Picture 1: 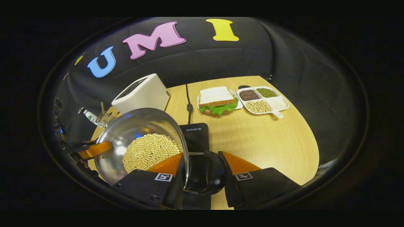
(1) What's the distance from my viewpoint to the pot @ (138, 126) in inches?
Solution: 8.1 inches.
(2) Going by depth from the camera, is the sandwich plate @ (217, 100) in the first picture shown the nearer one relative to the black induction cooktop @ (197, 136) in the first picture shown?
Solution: No.
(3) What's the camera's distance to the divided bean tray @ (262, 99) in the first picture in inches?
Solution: Approximately 10.4 inches.
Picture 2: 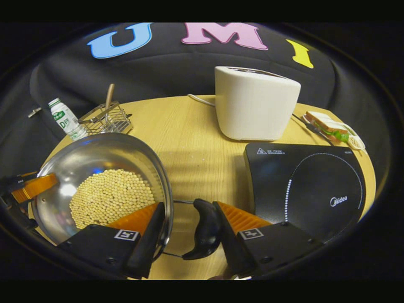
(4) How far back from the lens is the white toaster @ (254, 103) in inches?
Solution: 6.5 inches from the camera.
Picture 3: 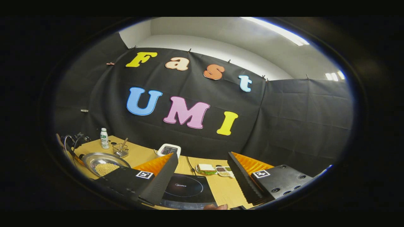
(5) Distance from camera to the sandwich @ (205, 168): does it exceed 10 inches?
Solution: Yes.
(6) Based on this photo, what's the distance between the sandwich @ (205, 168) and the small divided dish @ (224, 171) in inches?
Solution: Best guess: 7.9 inches.
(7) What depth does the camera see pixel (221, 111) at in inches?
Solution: It's roughly 35.0 inches from the lens.
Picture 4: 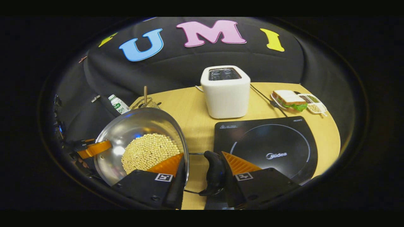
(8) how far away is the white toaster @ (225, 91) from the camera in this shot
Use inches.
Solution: Maybe 8.3 inches.
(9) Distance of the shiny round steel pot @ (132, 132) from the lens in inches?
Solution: 8.1 inches from the camera.
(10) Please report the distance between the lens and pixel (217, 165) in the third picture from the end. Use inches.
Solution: 8.3 inches, roughly.
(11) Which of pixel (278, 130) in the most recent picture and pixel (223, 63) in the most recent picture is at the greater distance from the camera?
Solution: Pixel (223, 63) in the most recent picture, it's more distant.
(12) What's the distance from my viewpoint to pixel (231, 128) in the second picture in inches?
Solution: Depth: 8.9 inches.
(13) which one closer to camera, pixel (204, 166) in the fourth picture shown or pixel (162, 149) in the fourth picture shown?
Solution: pixel (162, 149) in the fourth picture shown
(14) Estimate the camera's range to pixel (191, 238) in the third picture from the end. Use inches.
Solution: Roughly 5.2 inches from the viewpoint.
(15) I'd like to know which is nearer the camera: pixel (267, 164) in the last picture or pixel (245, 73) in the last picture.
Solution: The closer one is pixel (267, 164) in the last picture.
